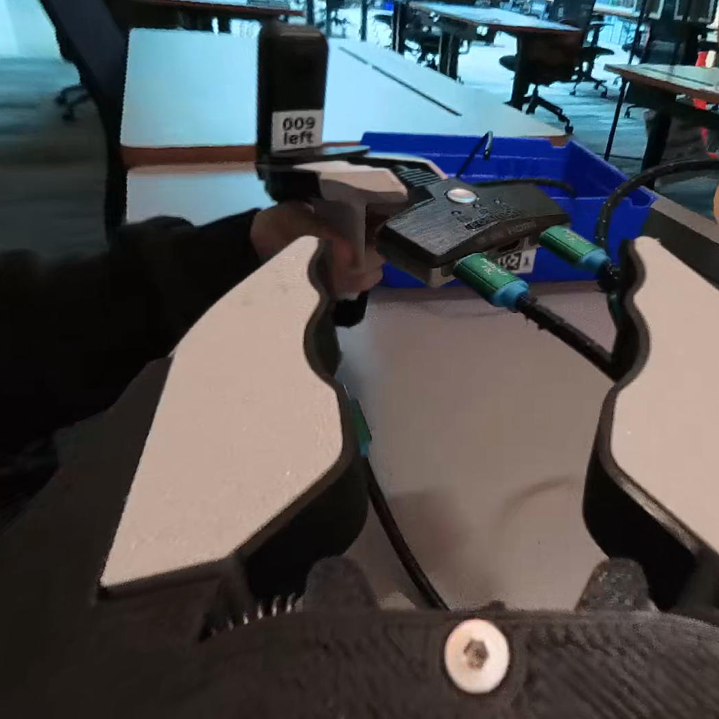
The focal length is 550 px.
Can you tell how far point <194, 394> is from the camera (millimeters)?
91mm.
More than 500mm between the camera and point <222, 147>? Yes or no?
Yes.
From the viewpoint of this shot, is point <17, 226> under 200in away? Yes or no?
Yes.
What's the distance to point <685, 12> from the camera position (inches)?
89.5in.
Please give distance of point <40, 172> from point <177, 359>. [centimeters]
311.5cm.
